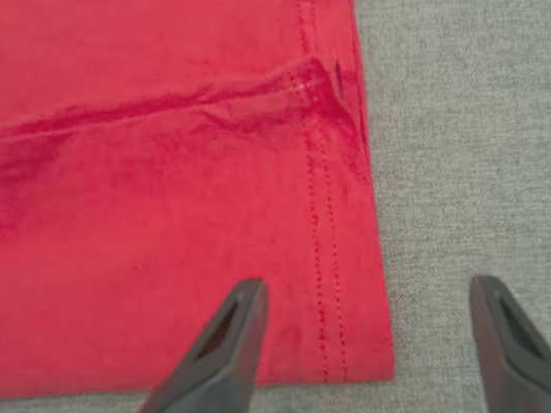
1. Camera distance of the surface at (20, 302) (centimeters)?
15.3 cm
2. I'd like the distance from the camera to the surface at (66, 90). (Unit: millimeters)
184 mm
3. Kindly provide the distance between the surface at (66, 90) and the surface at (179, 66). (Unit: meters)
0.039 m
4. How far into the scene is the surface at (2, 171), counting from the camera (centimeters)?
16.2 cm
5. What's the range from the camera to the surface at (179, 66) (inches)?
7.1 in
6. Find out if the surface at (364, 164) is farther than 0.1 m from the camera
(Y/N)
Y
